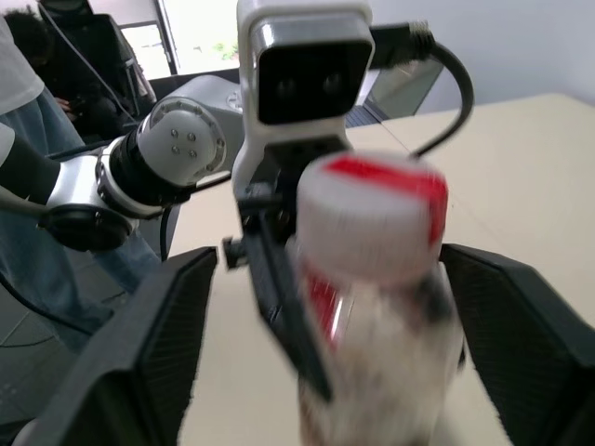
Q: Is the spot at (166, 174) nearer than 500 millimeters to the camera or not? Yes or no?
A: Yes
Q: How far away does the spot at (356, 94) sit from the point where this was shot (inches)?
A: Roughly 5.8 inches
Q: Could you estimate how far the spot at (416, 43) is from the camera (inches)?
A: Roughly 5.8 inches
